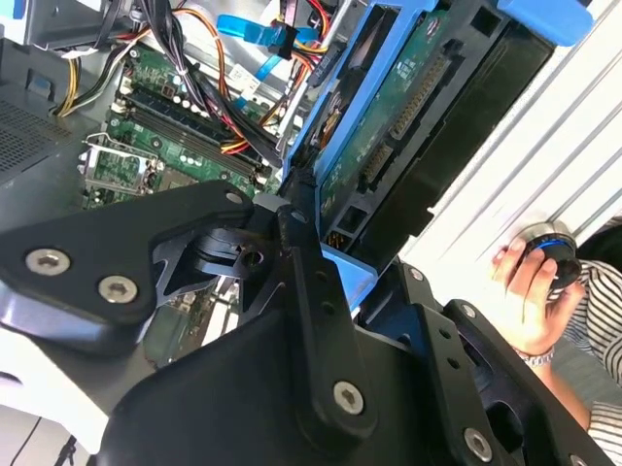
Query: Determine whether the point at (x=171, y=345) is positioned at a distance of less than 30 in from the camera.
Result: Yes
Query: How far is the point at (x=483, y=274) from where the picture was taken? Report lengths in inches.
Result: 19.2 in
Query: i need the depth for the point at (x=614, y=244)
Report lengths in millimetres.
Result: 671 mm
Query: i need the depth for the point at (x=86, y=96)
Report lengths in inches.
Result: 14.2 in
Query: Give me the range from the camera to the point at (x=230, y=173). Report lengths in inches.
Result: 16.0 in
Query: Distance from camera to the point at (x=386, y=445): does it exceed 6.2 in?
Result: No
